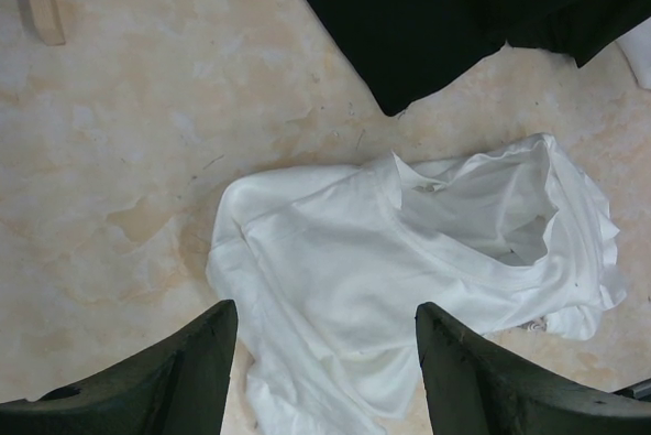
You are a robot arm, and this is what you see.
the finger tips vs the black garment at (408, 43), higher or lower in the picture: lower
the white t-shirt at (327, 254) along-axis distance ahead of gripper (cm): 11.1
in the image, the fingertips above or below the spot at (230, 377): above
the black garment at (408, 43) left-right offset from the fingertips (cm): 6.7 right
